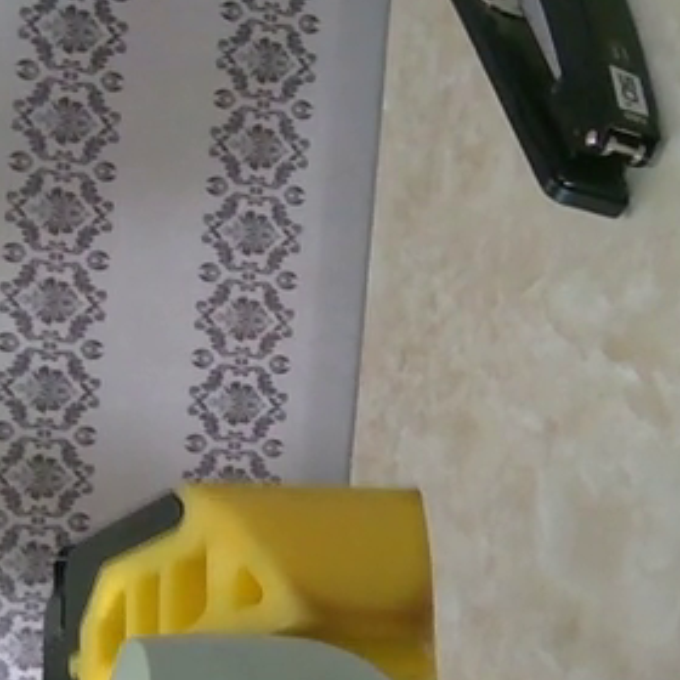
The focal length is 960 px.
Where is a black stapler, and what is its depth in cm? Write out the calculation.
Location: (552, 37)
Edge pixels: (495, 84), (630, 19)
Apparent size = √((630 − 495)² + (84 − 19)²) = 150 px
Actual size ≈ 5.5 cm
Distance from the camera = focal length × actual size ÷ apparent size = 960 × 5.5 ÷ 150 = 35.2 cm
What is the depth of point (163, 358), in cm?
66.4
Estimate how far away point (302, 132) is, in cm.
67.3
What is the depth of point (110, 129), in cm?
64.3
